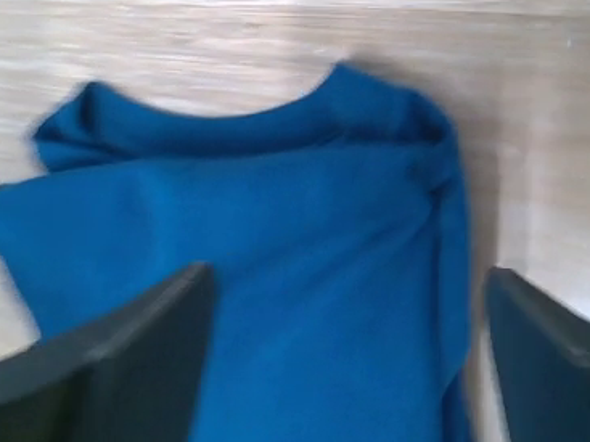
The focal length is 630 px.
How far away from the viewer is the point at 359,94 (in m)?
0.209

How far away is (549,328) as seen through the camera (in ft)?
0.319

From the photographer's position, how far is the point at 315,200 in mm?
209

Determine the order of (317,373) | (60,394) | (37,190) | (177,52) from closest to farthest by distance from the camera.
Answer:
(60,394) → (317,373) → (177,52) → (37,190)

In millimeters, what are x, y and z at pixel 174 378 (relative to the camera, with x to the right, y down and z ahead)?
(-22, 29, 119)

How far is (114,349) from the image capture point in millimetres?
93

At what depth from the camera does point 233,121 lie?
0.824ft

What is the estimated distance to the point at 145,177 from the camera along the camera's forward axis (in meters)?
0.248

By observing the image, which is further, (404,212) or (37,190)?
(37,190)

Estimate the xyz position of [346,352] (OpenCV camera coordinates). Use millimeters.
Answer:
(18, 44, 213)

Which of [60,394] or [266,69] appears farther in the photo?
[266,69]

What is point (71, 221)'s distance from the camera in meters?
0.281

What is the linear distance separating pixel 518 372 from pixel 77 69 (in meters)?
0.256

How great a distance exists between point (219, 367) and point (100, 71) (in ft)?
0.477

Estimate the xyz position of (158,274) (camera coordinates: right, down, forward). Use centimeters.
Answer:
(-5.4, 2.1, 26.0)

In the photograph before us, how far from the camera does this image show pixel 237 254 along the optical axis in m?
0.231

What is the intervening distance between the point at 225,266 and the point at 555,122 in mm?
125

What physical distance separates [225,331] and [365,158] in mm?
88

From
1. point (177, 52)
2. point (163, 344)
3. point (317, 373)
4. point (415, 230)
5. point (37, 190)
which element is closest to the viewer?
point (163, 344)

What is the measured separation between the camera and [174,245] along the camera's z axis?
0.808ft

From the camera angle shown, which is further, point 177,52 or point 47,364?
point 177,52

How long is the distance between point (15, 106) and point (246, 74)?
160mm

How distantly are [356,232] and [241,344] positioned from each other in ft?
0.222
